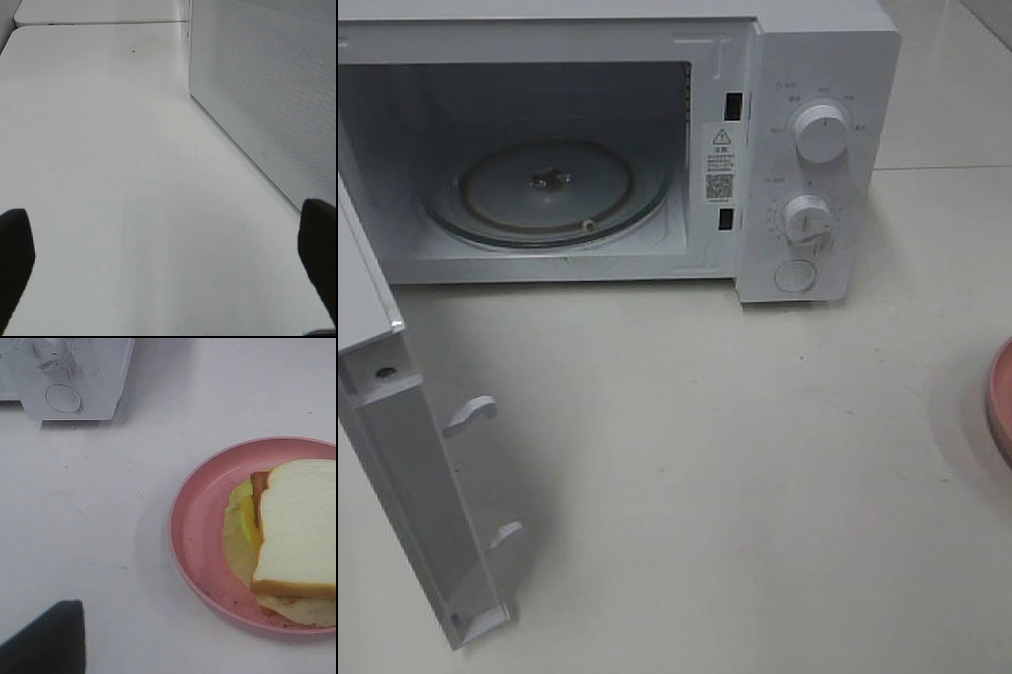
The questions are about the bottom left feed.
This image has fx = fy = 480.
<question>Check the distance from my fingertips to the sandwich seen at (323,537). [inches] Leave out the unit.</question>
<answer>10.5</answer>
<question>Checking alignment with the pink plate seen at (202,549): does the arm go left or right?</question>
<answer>left</answer>
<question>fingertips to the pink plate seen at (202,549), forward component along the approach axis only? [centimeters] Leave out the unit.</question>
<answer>28.7</answer>
